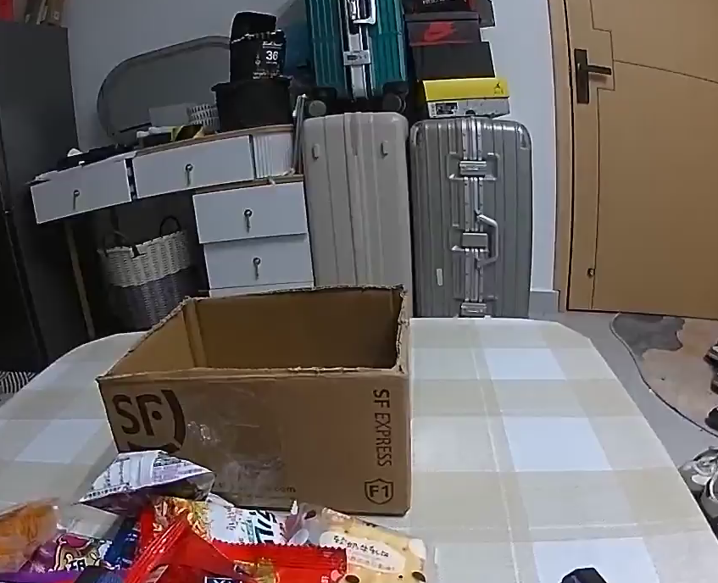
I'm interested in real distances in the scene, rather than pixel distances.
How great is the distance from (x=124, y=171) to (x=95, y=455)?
62.77 inches

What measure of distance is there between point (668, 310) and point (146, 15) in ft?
9.75

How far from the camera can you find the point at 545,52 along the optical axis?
2.05 m

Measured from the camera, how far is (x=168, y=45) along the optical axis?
2.13 metres

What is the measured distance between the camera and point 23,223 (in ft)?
6.19

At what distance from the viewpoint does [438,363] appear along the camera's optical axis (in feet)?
1.88

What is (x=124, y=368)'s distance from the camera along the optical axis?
0.35m

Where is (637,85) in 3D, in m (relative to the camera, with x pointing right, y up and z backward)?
(1.263, 1.049, -2.063)

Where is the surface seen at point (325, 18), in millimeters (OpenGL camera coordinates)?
(-98, 931, -1573)

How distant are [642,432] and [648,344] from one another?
1.98m

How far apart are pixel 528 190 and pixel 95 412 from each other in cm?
149.4

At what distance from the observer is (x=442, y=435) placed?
43.2 cm

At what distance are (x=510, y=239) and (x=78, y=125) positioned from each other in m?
2.07

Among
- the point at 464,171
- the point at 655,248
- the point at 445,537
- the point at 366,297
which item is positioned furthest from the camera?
the point at 655,248

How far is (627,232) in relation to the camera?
236.1 centimetres

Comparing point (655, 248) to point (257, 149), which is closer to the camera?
point (257, 149)

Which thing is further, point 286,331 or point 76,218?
point 76,218

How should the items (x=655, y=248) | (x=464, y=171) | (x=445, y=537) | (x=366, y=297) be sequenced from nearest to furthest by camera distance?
(x=445, y=537) < (x=366, y=297) < (x=464, y=171) < (x=655, y=248)

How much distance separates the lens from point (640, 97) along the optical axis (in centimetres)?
208.8

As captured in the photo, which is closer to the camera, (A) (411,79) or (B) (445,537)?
(B) (445,537)

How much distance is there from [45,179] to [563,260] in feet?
7.63

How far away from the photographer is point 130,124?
217.7 centimetres

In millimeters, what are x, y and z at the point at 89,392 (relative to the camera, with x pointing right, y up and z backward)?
(-329, -108, -567)
